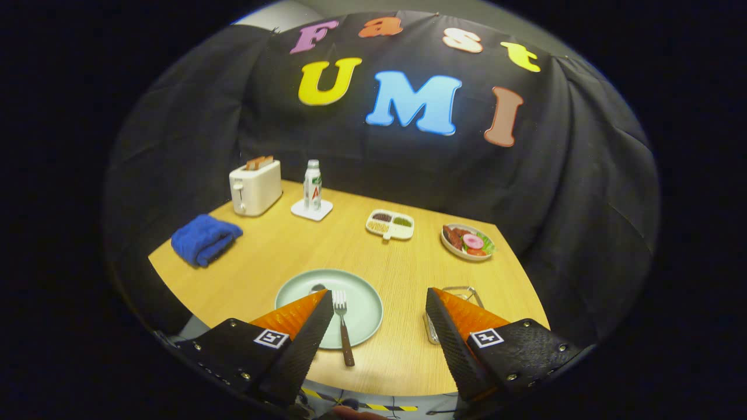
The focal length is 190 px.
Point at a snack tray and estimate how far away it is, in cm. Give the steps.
Position in the image: (390, 224)
Endpoints: (367, 220), (413, 231)
Size in pixels = √((413 − 367)² + (231 − 220)²) = 47 px
Real size ≈ 16.3 cm
Depth = focal length × real size / size in pixels = 190 × 16.3 / 47 = 65.9 cm
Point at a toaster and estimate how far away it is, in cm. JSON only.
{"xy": [255, 188], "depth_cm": 53.1}
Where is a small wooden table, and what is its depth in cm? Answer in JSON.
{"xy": [402, 350], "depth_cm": 25.3}
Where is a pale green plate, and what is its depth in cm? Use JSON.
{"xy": [365, 303], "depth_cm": 34.1}
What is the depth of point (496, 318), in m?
0.080
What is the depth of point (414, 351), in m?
0.250
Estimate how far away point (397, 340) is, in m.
0.272
